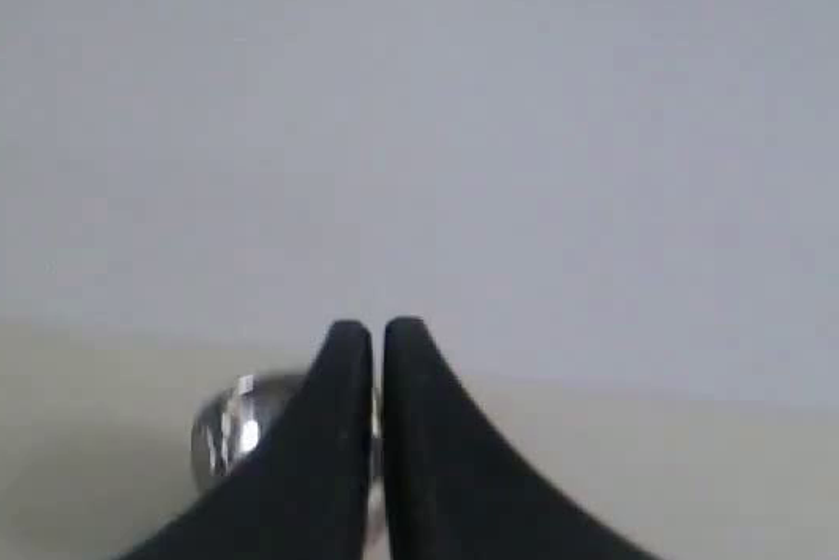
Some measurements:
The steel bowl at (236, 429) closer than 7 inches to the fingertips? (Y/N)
N
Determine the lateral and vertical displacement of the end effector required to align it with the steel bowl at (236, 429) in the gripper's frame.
3.6 inches left / 10.5 inches down
